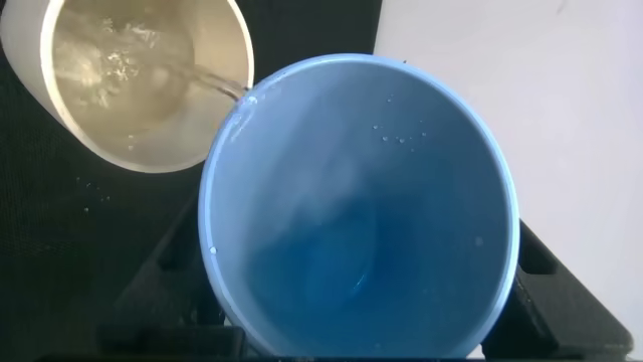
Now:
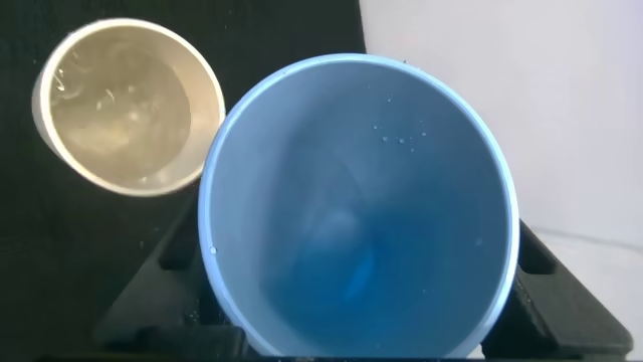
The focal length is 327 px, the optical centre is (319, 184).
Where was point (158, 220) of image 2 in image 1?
[114, 187]
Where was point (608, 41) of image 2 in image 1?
[578, 135]
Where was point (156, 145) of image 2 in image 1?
[146, 106]
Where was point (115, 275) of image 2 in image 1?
[42, 239]
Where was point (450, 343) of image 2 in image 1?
on the gripper
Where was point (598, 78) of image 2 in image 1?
[562, 164]
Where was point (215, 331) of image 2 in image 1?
on the gripper
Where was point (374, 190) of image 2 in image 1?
[418, 241]
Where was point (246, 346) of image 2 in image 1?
on the gripper
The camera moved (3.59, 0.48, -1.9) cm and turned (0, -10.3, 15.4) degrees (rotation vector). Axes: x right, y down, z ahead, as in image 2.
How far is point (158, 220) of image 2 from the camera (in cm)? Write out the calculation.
Same point in image 1: (114, 187)
Lens distortion: small
Corrected for the turn = (114, 187) rotated by (0, 10.3, -15.4) degrees = (195, 229)
Shift in x = 195 - 158 = 37 px
Pixels from centre = 195 - 319 = -124 px
Depth = (focal length * move right - pixels from centre * move ahead) / shift = (327 * 3.59 - (-124) * (-1.9)) / 37 = (1173.93 - 235.6) / 37 = 938.33 / 37 = 25.4 cm
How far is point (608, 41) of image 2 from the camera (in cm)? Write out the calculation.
Same point in image 1: (578, 135)
Lens distortion: small
Corrected for the turn = (578, 135) rotated by (0, 10.3, -15.4) degrees = (662, 38)
Shift in x = 662 - 608 = 54 px
Pixels from centre = 662 - 319 = 343 px
Depth = (focal length * move right - pixels from centre * move ahead) / shift = (327 * 3.59 - 343 * (-1.9)) / 54 = (1173.93 - (-651.7)) / 54 = 1825.63 / 54 = 33.8 cm
